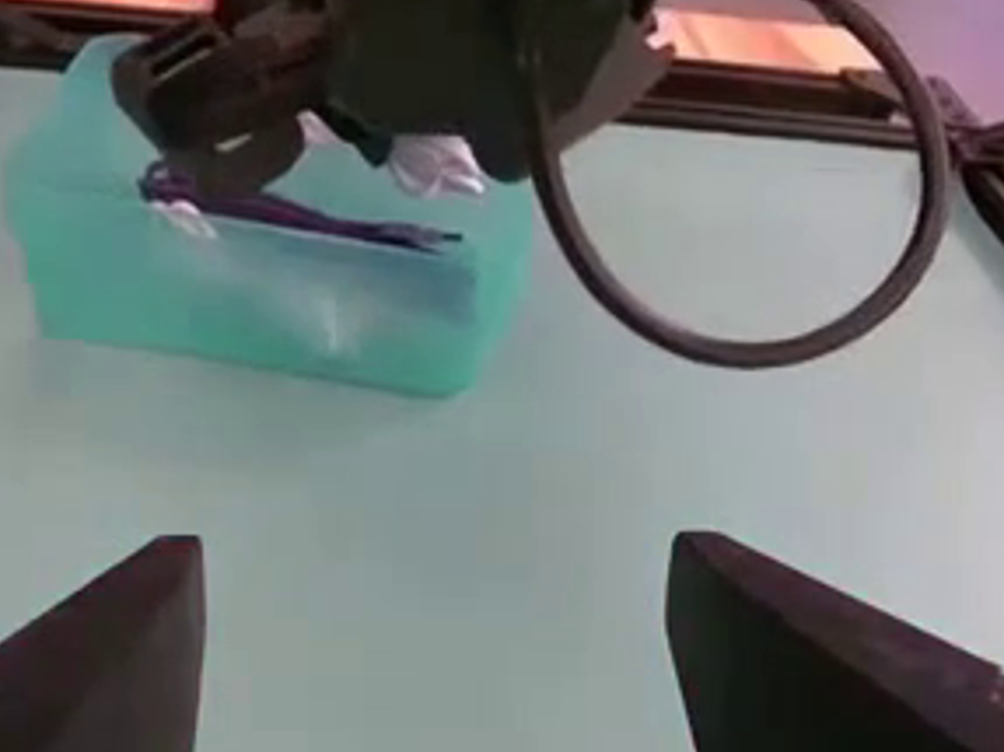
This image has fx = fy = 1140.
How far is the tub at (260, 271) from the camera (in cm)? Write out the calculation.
Physical size: about 17.9 cm
Opposite edges: (8, 156), (494, 344)
Apparent size = sqrt((494 - 8)^2 + (344 - 156)^2) = 521 px
Distance = focal length * physical size / apparent size = 1140 * 17.9 / 521 = 39.2 cm
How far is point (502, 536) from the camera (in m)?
0.370
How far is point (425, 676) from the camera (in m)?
0.326
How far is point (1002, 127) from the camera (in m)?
0.570
